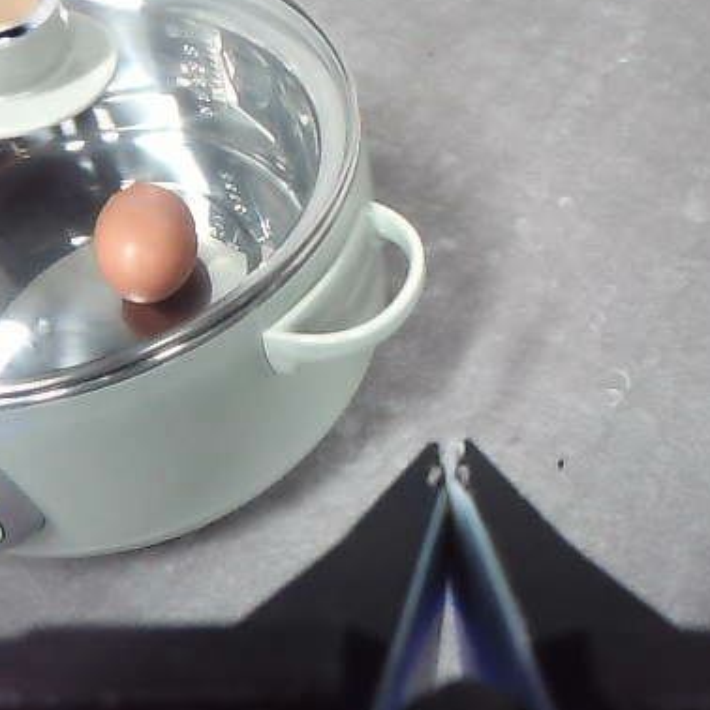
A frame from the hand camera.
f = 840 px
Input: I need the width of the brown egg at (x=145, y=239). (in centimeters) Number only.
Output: 4.4
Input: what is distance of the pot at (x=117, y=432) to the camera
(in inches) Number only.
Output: 10.8
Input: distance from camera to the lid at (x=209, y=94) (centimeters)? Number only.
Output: 40.5
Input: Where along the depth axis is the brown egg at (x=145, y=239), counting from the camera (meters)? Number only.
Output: 0.359
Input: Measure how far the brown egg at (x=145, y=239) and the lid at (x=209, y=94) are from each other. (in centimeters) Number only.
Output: 8.7
